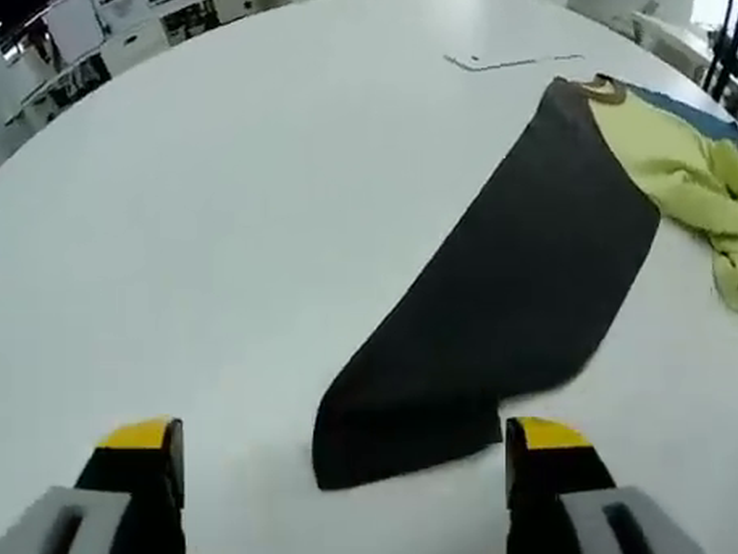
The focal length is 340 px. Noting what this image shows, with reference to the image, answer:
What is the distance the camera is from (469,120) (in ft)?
0.917

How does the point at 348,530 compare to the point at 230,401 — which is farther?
the point at 230,401

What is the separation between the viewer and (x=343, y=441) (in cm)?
14.7

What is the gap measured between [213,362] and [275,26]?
25.25 inches

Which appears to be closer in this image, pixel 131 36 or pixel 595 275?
pixel 595 275

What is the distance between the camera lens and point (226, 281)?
0.201m

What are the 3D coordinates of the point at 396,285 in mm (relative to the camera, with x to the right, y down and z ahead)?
(16, 4, 192)

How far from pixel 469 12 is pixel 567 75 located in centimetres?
31.3

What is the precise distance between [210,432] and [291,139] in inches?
9.40

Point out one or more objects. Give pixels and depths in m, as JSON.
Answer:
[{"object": "white round table", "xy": [180, 223], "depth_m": 0.233}, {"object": "strip", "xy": [511, 58], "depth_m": 0.365}]

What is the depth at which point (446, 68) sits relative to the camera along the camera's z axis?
0.345 m

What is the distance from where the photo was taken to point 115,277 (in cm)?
21.0

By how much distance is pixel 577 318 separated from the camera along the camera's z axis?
172mm

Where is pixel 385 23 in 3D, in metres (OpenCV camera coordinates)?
(0.037, -0.430, 0.463)

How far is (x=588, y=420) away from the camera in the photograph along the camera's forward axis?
0.463 ft

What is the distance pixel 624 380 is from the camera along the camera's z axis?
0.149m

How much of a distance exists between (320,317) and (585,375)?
0.153 m

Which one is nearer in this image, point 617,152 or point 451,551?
point 451,551
